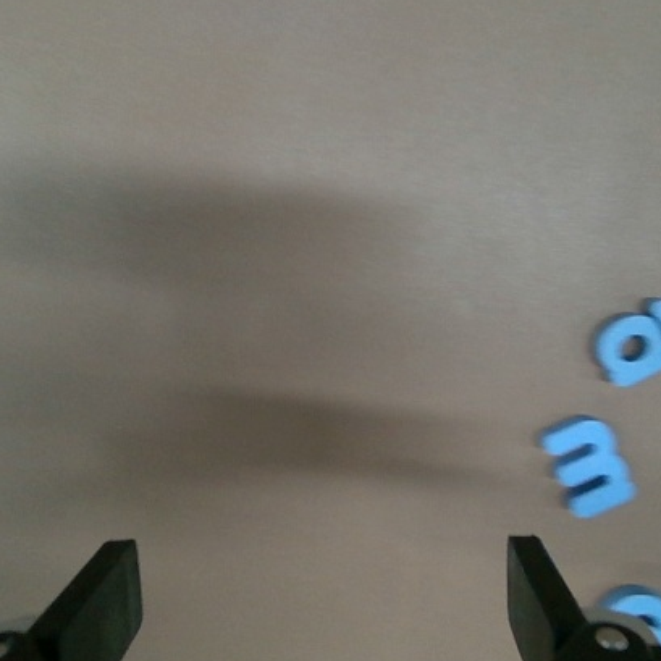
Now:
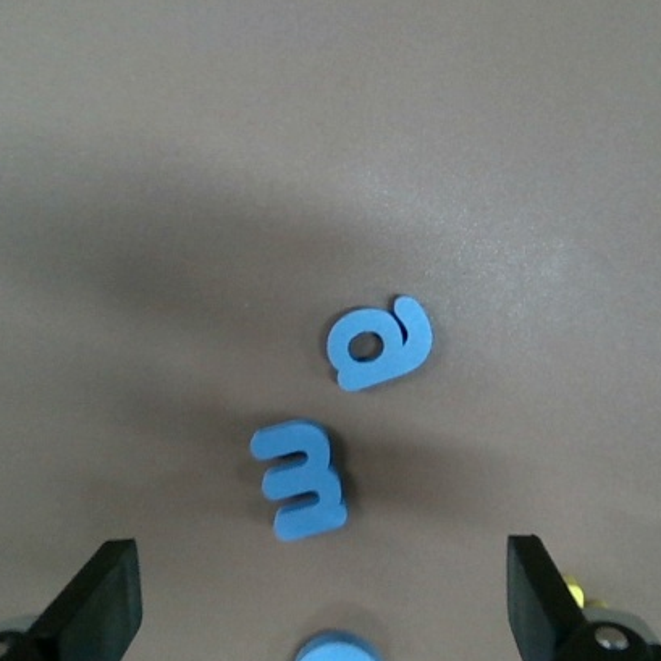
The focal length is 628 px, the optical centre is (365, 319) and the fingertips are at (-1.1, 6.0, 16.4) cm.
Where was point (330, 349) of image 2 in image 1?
[601, 354]
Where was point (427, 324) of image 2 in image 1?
out of view
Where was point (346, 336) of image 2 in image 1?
[614, 341]
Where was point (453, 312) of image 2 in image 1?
out of view
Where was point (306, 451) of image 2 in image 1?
[594, 443]
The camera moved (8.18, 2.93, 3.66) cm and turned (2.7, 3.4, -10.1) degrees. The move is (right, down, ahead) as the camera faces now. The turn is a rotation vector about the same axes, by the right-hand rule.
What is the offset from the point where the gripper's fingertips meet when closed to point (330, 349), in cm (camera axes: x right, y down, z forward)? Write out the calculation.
Same point in image 1: (601, 354)
Lens distortion: small
With the camera's turn undone = (601, 354) rotated by (-2.7, -3.4, 10.1) degrees = (548, 420)
Disparity in x = 548 - 330 = 218 px
Pixels from centre = 548 - 365 = 183 px
Depth = (focal length * move right - pixels from centre * move ahead) / disparity = (628 * 8.18 - 183 * 3.66) / 218 = (5137.04 - 669.78) / 218 = 4467.26 / 218 = 20.5 cm
Right of the camera = (x - centre x) * depth / focal length = (330 - 365) * 20.5 / 628 = -1.1 cm
Down from the camera = (y - centre y) * depth / focal length = (349 - 319) * 20.5 / 628 = 1.0 cm
Offset = (right, down, depth) - fingertips = (-1.1, 1.0, 20.5) - (-1.1, 6.0, 16.4) = (0.0, -5.0, 4.1) cm
Between the fingers? no
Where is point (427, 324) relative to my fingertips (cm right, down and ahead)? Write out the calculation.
Same point in image 1: out of view, so can't triangulate
Estimated depth: about 19.6 cm
Right of the camera = (x - centre x) * depth / focal length = (427 - 365) * 19.6 / 628 = 1.9 cm
Down from the camera = (y - centre y) * depth / focal length = (324 - 319) * 19.6 / 628 = 0.2 cm
Offset = (right, down, depth) - fingertips = (1.9, 0.2, 19.6) - (-1.1, 6.0, 16.4) = (3.0, -5.8, 3.2) cm
Between the fingers? no
